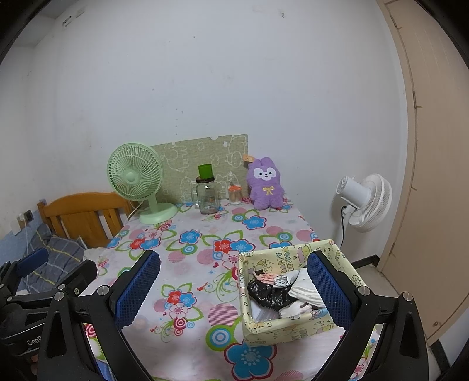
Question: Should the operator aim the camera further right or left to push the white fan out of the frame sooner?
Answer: left

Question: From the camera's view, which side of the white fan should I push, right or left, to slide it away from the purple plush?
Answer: left

